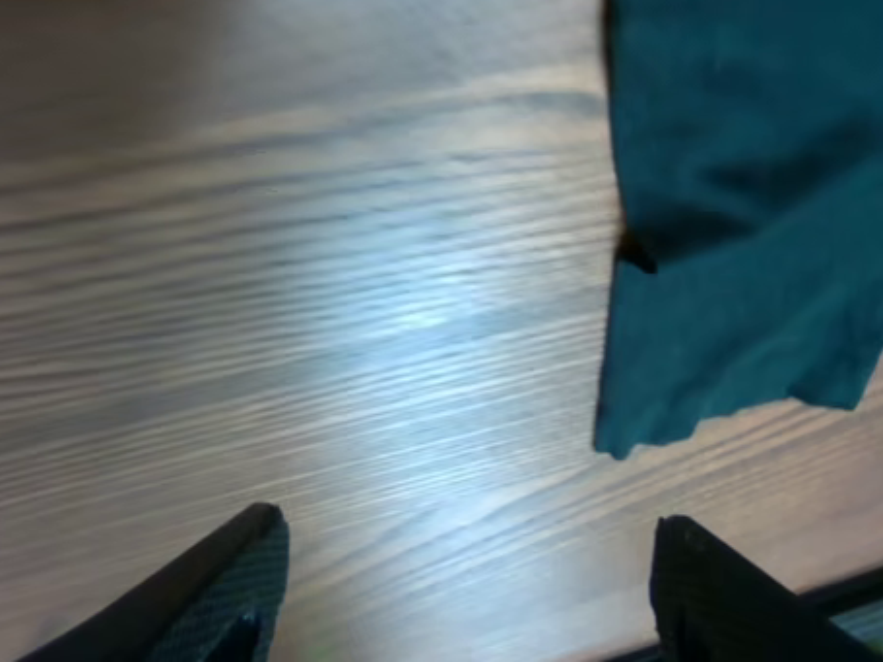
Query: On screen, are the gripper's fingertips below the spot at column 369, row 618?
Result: No.
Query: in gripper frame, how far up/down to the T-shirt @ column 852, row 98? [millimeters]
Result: Move 49 millimeters up.
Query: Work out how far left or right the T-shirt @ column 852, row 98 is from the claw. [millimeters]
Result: Looks like 111 millimeters right.
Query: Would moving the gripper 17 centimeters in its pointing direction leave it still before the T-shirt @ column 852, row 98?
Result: no
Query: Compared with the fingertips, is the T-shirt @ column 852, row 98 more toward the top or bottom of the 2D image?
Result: The T-shirt @ column 852, row 98 is closer to the top edge than the fingertips.
